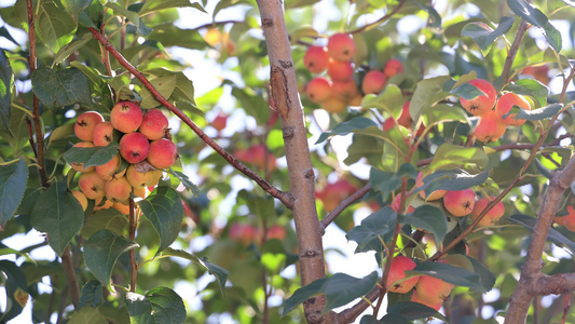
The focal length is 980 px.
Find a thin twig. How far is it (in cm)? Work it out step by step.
Location: (193, 124)
Opposite edges: (90, 29), (290, 206)
Size in the image = sqrt((290 - 90)^2 + (206 - 29)^2) = 267 px
Real size ≈ 28.8 cm
Distance = focal length * real size / size in the image = 980 * 28.8 / 267 = 105.7 cm
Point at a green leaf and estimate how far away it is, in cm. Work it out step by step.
Location: (332, 291)
Opposite edges: (284, 302), (377, 280)
Size in the image = sqrt((377 - 284)^2 + (302 - 280)^2) = 96 px
Real size ≈ 9.1 cm
Distance = focal length * real size / size in the image = 980 * 9.1 / 96 = 92.9 cm
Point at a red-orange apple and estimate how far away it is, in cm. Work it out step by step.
Location: (480, 99)
Opposite edges: (470, 112), (490, 83)
Size in the image = sqrt((490 - 470)^2 + (112 - 83)^2) = 35 px
Real size ≈ 3.9 cm
Distance = focal length * real size / size in the image = 980 * 3.9 / 35 = 109.2 cm
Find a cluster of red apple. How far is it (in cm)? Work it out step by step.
Location: (459, 203)
Opposite edges: (397, 194), (504, 212)
Size in the image = sqrt((504 - 397)^2 + (212 - 194)^2) = 109 px
Real size ≈ 11.9 cm
Distance = focal length * real size / size in the image = 980 * 11.9 / 109 = 107.0 cm
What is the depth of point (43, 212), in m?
1.04
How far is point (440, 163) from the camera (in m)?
0.94
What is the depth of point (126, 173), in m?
1.06
